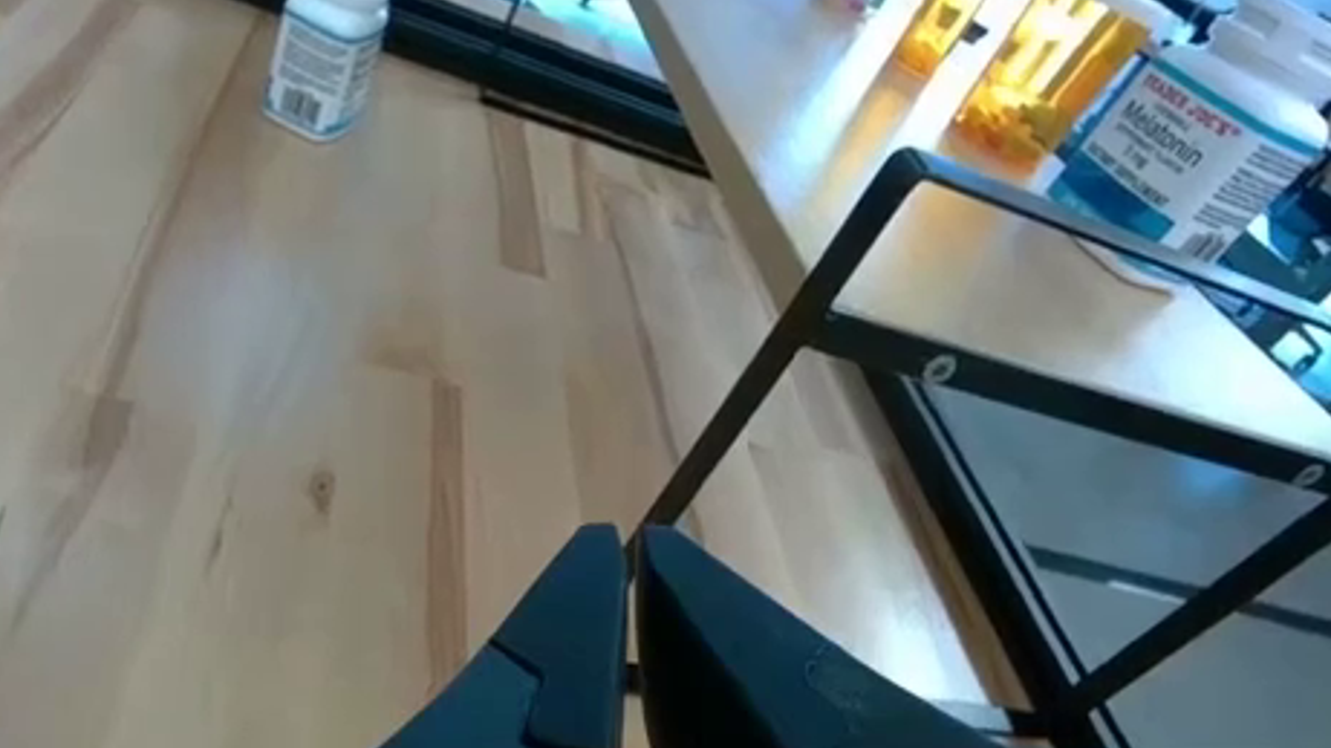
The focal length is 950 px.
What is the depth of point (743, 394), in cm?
21.1
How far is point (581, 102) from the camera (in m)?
0.598
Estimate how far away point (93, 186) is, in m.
0.365
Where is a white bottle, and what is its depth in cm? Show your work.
Pixel: (336, 15)
Endpoints: (282, 27), (377, 52)
Apparent size = sqrt((377 - 282)^2 + (52 - 27)^2) = 98 px
Physical size: about 4.4 cm
Distance from the camera = focal length * physical size / apparent size = 950 * 4.4 / 98 = 42.7 cm
